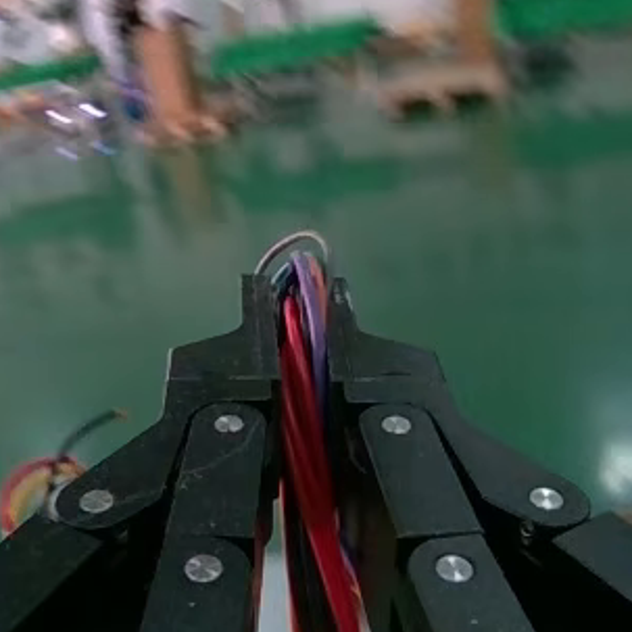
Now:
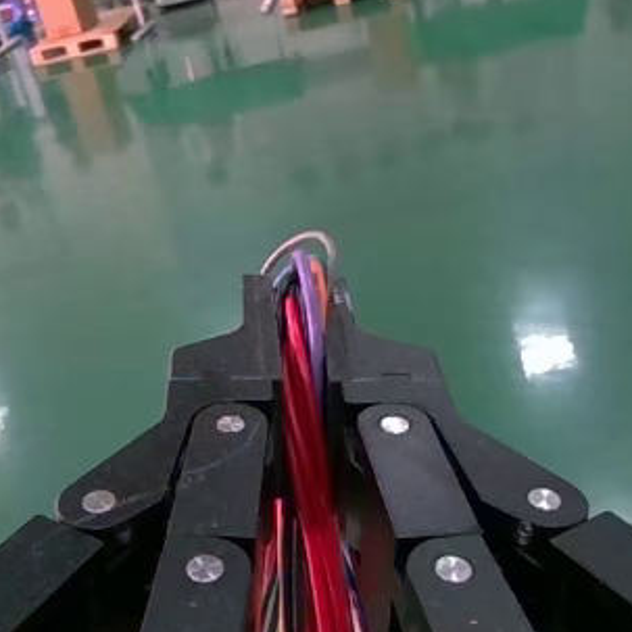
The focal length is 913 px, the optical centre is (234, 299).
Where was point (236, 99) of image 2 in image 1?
[331, 188]
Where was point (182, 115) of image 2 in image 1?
[277, 200]
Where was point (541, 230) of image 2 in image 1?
[614, 338]
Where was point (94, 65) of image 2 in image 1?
[199, 149]
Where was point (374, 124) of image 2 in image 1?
[460, 223]
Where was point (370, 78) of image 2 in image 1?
[461, 179]
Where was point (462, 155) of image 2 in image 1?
[543, 260]
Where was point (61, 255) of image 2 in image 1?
[148, 324]
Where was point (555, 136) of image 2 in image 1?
out of view
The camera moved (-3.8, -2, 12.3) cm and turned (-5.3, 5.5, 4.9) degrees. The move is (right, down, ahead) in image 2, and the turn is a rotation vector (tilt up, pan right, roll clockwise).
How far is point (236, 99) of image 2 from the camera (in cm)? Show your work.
Match in image 1: (331, 188)
Lens distortion: small
Corrected for the turn = (331, 188) rotated by (5.3, -5.5, -4.9) degrees = (230, 98)
Parallax in x = 230 - 236 = -6 px, too small to triangulate
Depth ≈ 454.1 cm
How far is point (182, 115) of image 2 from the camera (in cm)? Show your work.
Match in image 1: (277, 200)
Lens distortion: small
Corrected for the turn = (277, 200) rotated by (5.3, -5.5, -4.9) degrees = (177, 114)
Parallax in x = 177 - 182 = -5 px, too small to triangulate
Depth ≈ 450.6 cm
